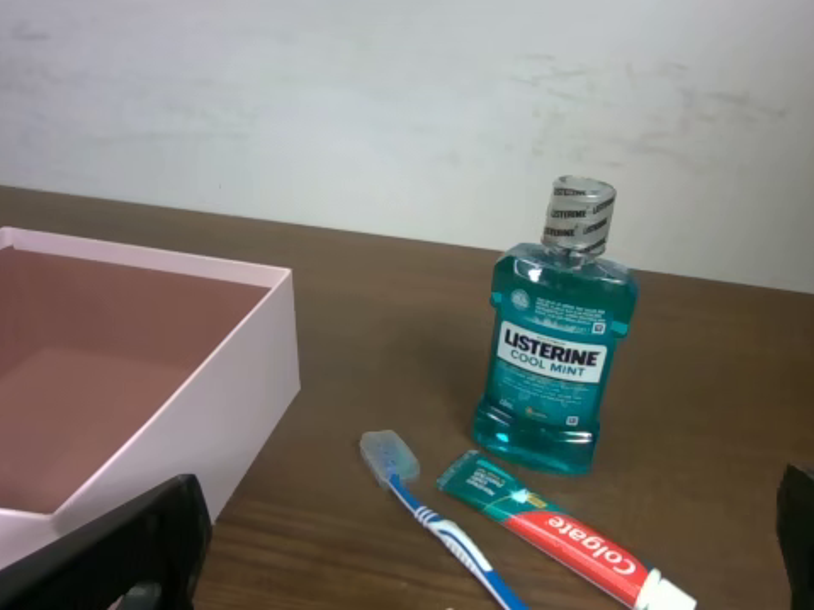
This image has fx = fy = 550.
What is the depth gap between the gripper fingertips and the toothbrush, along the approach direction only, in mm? 190 millimetres
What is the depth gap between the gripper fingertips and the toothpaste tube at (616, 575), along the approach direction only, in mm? 111 millimetres
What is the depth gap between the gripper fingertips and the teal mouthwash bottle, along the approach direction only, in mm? 183 millimetres
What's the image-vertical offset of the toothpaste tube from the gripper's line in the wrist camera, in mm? Down 154 millimetres
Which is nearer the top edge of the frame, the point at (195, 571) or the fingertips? The fingertips
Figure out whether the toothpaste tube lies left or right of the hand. Right
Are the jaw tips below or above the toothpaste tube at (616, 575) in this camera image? Above
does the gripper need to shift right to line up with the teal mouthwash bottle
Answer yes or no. Yes
